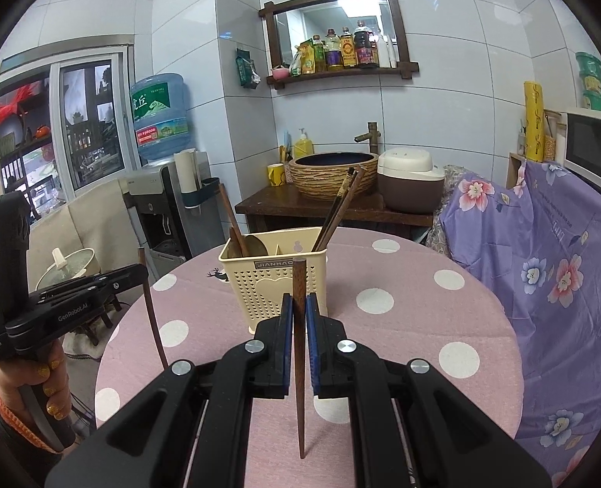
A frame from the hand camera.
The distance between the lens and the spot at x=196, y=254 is 39.9 inches.
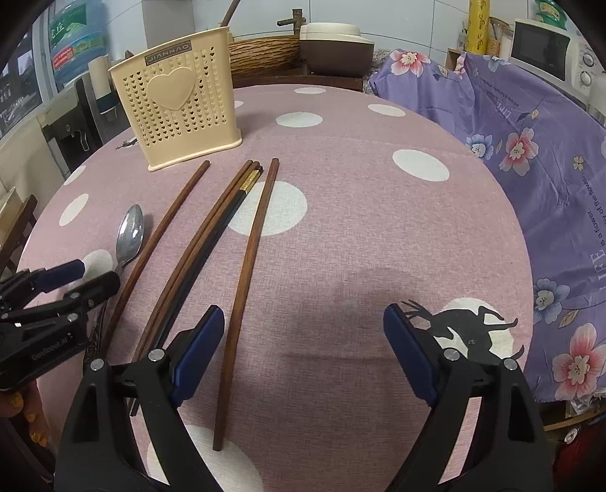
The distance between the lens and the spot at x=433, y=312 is 4.9 inches.
